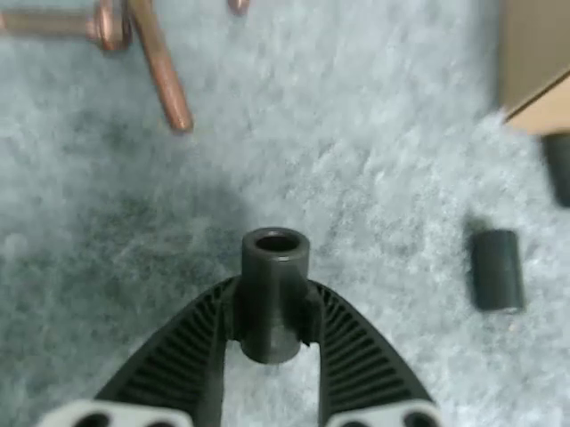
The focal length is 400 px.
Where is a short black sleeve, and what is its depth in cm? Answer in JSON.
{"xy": [274, 267], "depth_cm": 10.0}
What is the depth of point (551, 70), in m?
0.17
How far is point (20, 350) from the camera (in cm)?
13.0
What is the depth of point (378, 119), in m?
0.19
